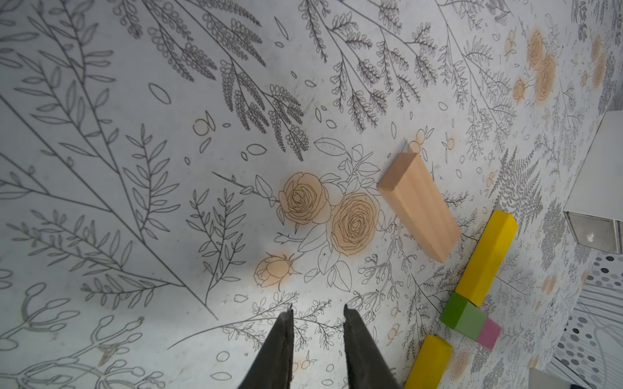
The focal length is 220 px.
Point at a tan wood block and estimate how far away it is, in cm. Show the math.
Position in the image: (418, 206)
Edges: (398, 216), (441, 194)
Size in the image = sqrt((441 - 398)^2 + (216 - 194)^2) = 48 px
Physical size: about 3.4 cm
Distance = focal length * physical size / size in the image = 220 * 3.4 / 48 = 15.6 cm
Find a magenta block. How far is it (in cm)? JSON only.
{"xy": [488, 334], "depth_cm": 25.3}
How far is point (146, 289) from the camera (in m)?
0.091
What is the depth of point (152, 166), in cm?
8.4
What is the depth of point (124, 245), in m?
0.085
